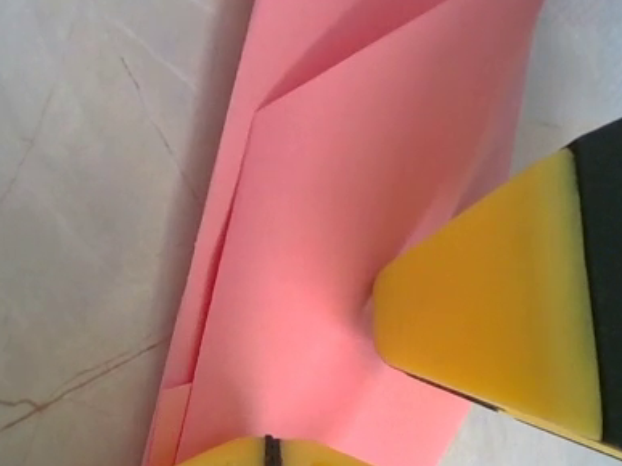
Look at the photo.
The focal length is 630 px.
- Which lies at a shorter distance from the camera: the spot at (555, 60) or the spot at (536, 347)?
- the spot at (536, 347)
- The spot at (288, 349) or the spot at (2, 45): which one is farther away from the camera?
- the spot at (288, 349)
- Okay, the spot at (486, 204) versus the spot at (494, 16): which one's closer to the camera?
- the spot at (486, 204)
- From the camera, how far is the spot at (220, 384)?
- 0.094 m
